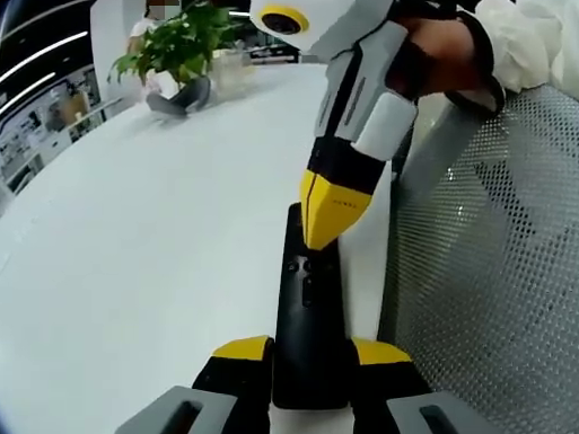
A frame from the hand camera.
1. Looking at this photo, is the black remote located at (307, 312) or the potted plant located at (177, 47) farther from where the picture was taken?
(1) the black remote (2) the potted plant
2
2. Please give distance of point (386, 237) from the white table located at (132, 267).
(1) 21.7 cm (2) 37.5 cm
1
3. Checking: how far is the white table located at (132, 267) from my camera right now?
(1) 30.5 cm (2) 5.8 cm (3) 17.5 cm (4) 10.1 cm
3
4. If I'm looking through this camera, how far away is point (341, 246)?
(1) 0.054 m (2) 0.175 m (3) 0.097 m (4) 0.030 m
2
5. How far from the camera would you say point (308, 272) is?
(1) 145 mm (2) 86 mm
1
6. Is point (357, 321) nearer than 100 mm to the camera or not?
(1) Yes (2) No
2
